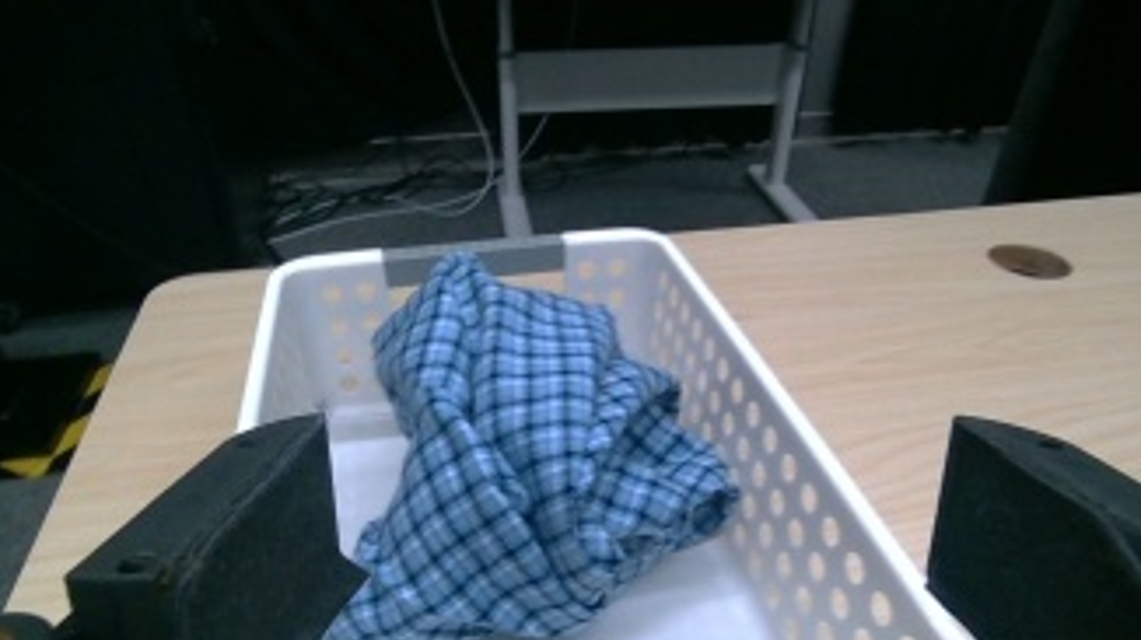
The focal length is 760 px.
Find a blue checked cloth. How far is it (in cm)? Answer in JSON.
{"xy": [530, 463], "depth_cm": 21.5}
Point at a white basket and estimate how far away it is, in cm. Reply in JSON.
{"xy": [841, 578], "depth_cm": 21.4}
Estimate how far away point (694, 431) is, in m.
0.31
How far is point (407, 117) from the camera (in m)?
2.10
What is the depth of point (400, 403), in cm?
27.4
